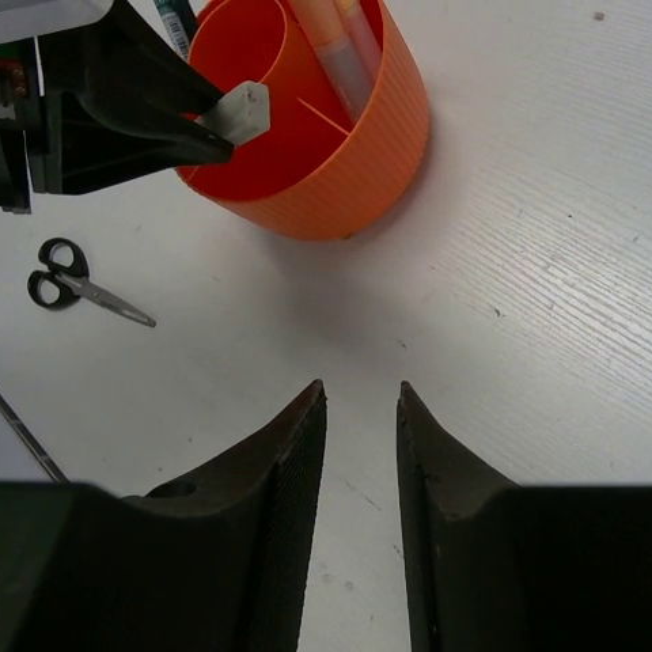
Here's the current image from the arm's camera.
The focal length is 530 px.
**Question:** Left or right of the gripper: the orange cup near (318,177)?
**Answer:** Left

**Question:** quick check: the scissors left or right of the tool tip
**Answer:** Left

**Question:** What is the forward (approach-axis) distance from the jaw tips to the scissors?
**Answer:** Roughly 9.8 inches

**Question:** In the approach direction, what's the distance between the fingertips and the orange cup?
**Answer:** Roughly 5.9 inches

